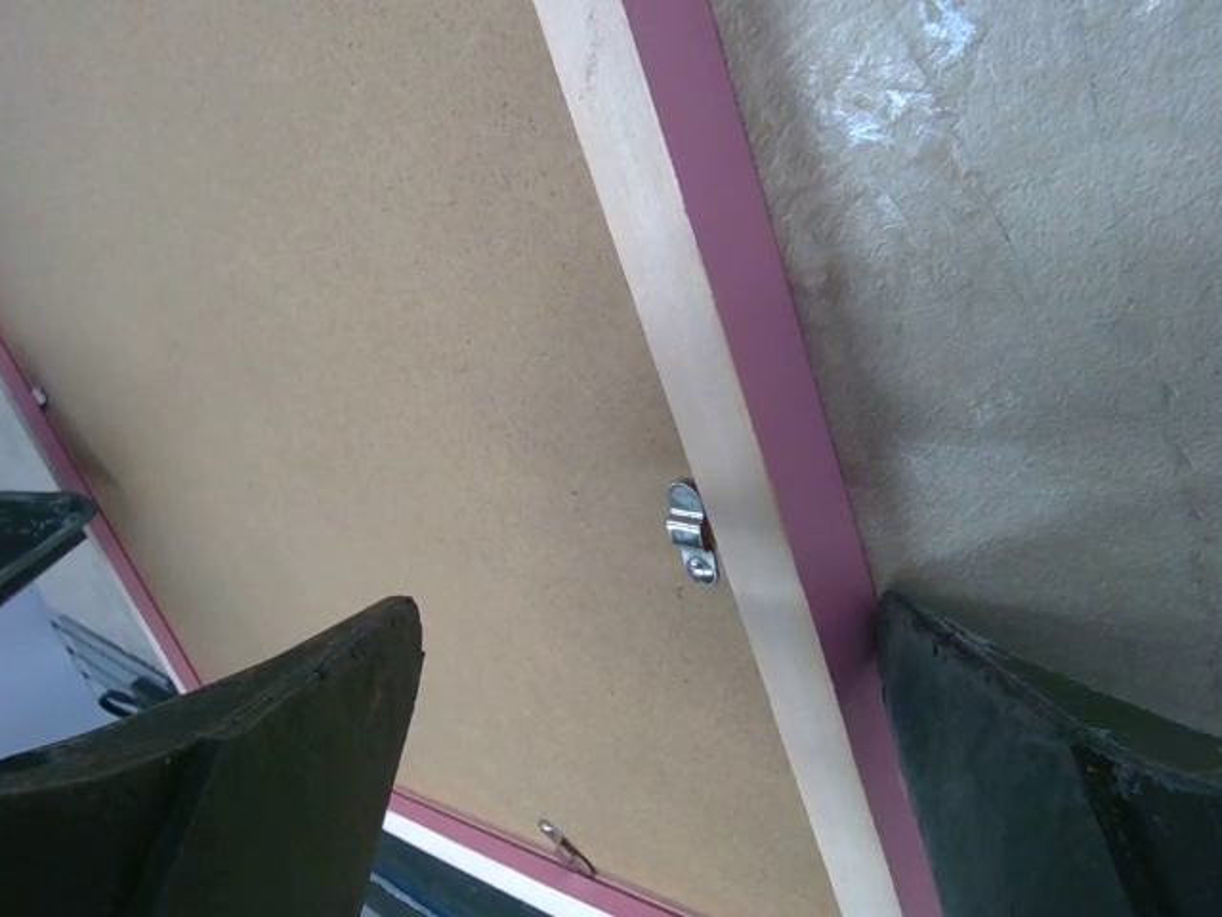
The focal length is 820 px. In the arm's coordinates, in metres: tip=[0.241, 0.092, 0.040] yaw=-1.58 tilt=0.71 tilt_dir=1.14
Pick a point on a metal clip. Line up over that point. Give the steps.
Metal clip: at (690, 545)
Going straight down, the gripper lands at: (709, 550)
Gap right in the image ≈ -0.005 m
Gap up in the image ≈ -0.001 m
Image right, in the arm's axes = (cos(yaw), sin(yaw)) = (cos(-1.58), sin(-1.58)) = (-0.009, -1.000)
Image up, in the arm's axes = (-sin(yaw), cos(yaw)) = (1.000, -0.009)
Move = gap right · image right + gap up · image up = -0.005 · (-0.009, -1.000) + (-0.001) · (1.000, -0.009) = (-0.001, 0.005) m
Goal = tip + move = (0.241, 0.092) + (-0.001, 0.005) = (0.240, 0.097) m
Length of the move = √((-0.001)² + 0.005²) = 0.005 m
Lined up already (within 0.02 m)? 0.005 < 0.02, so yes
